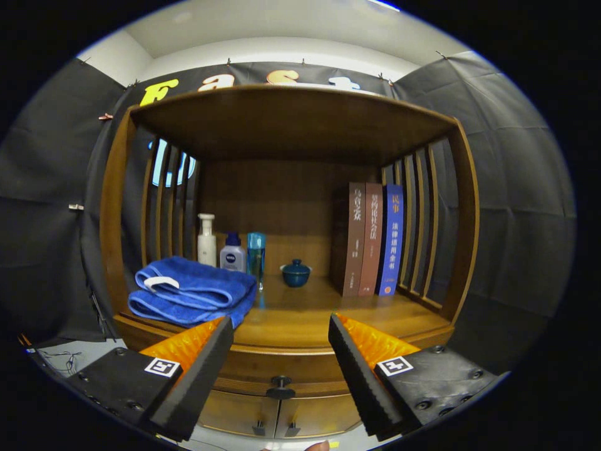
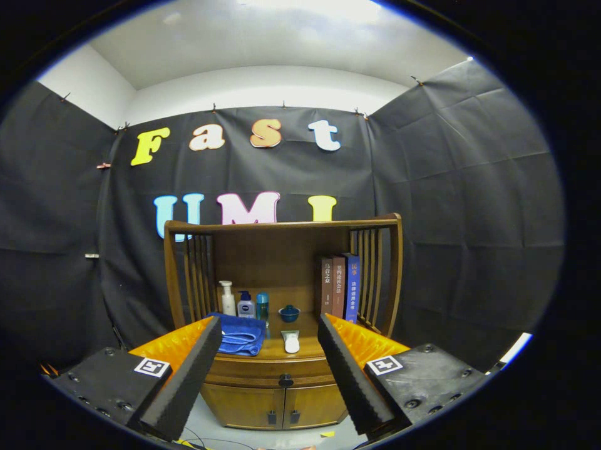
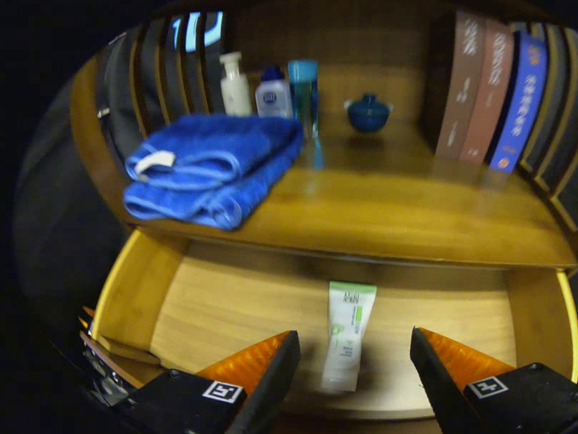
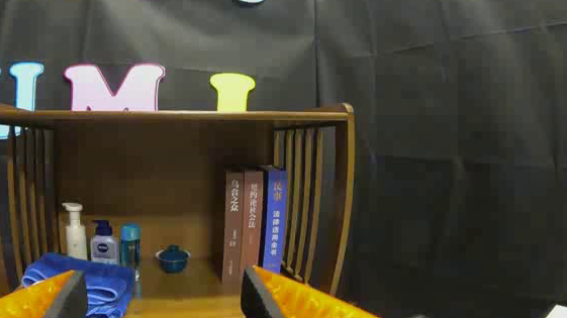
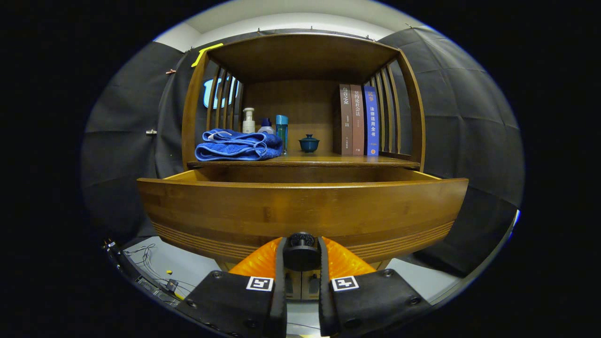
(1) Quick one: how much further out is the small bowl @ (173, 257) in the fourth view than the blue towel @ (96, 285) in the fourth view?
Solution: 0.208 metres
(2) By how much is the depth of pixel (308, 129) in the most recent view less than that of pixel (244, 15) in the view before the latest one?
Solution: 0.559 metres
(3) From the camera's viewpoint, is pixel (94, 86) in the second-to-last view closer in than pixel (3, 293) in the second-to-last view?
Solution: no
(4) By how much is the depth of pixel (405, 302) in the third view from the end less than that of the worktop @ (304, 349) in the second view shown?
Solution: 0.234 metres
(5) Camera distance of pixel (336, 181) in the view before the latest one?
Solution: 0.530 metres
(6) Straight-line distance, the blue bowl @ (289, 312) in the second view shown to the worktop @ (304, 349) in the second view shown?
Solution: 0.193 metres
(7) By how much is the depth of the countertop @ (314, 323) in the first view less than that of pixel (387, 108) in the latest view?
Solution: 0.102 metres
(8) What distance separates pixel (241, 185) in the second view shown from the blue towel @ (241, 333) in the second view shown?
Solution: 0.889 metres
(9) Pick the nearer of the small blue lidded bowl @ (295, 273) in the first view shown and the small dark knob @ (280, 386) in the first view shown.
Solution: the small dark knob
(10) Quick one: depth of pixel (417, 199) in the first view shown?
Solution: 0.381 metres
